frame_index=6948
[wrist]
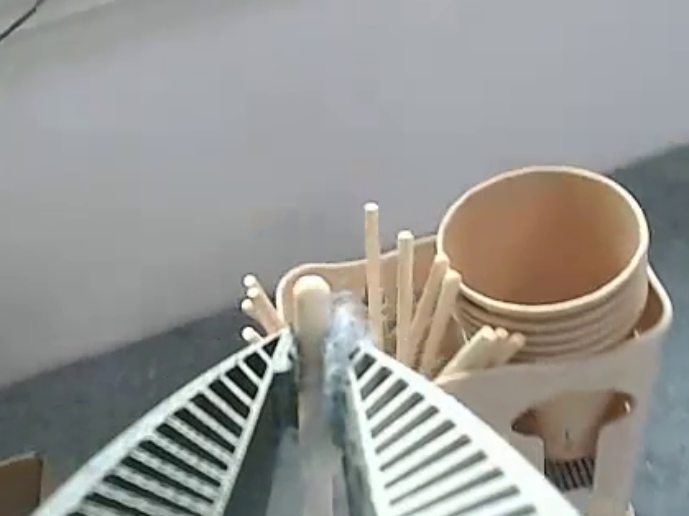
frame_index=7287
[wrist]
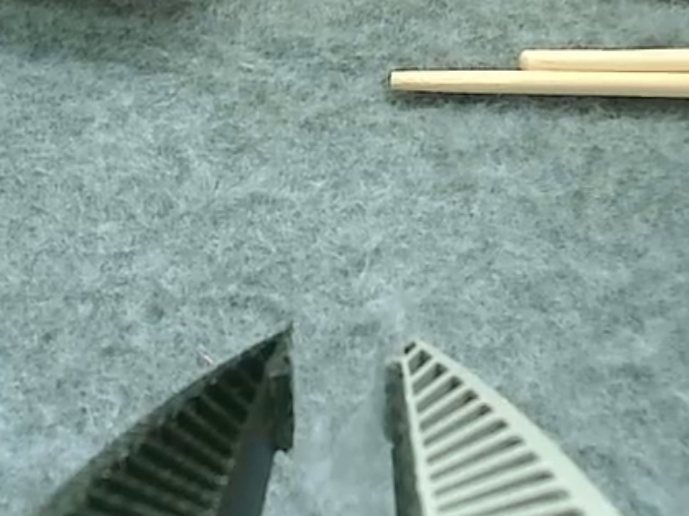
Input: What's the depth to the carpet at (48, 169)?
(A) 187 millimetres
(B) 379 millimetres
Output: (A) 187 millimetres
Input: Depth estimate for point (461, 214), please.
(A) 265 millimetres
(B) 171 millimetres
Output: (B) 171 millimetres
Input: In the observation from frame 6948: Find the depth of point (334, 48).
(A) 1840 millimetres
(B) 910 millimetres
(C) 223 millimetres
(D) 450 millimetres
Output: (D) 450 millimetres
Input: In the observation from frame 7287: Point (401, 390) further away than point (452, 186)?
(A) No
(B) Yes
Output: (A) No
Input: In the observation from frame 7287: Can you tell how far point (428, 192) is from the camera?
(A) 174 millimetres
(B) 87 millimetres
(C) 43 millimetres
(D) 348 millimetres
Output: (A) 174 millimetres
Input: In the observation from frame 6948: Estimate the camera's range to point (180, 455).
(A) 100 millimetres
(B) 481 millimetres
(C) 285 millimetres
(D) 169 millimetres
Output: (A) 100 millimetres
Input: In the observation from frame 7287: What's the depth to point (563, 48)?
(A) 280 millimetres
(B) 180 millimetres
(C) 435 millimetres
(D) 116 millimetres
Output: (B) 180 millimetres
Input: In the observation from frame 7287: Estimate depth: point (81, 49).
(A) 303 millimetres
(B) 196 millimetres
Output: (B) 196 millimetres
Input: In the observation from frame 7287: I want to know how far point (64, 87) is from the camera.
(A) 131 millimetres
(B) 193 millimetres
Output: (B) 193 millimetres
